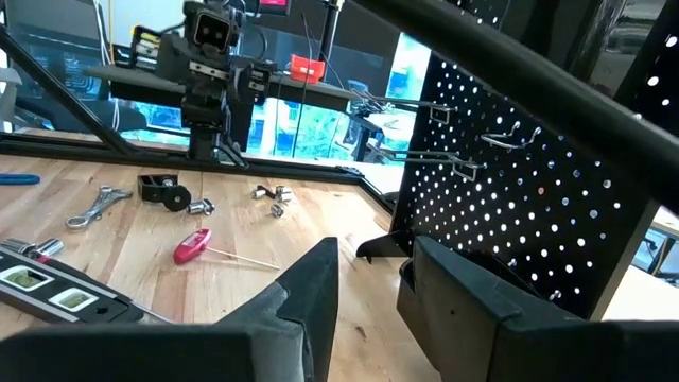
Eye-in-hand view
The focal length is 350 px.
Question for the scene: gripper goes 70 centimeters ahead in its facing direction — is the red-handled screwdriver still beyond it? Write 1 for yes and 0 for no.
0

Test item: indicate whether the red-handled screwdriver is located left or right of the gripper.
In this image, the red-handled screwdriver sits on the gripper's left.

